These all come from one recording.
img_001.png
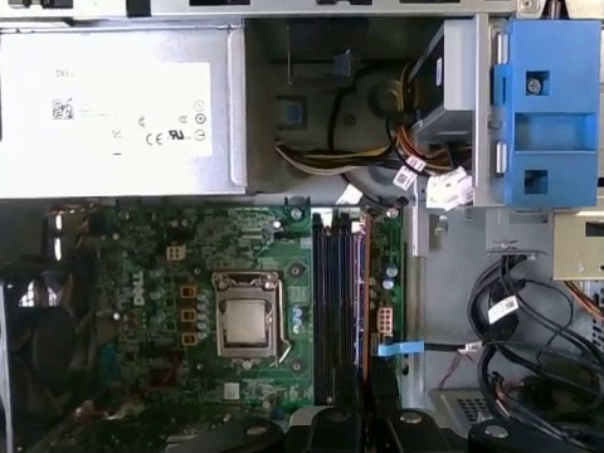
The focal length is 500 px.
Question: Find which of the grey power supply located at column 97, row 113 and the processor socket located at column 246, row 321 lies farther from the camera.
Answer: the processor socket

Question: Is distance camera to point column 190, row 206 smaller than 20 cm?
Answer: no

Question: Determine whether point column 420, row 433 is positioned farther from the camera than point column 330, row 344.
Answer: no

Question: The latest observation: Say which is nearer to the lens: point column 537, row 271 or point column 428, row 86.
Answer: point column 428, row 86

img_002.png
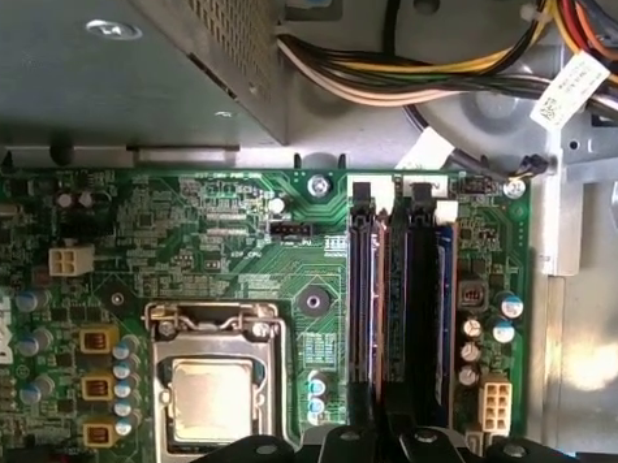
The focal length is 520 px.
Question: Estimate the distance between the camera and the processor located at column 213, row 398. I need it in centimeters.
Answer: 19 cm

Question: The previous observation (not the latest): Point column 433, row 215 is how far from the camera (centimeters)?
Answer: 39 cm

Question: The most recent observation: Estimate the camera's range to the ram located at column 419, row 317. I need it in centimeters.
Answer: 16 cm

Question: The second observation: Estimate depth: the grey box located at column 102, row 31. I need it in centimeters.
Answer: 7 cm

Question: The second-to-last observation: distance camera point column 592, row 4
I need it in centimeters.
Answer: 21 cm

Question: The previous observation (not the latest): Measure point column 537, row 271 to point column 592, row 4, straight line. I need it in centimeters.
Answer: 23 cm

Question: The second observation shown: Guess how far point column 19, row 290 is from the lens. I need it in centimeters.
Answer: 20 cm

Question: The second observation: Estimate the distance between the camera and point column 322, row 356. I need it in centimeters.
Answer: 20 cm

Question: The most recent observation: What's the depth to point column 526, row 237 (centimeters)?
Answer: 19 cm

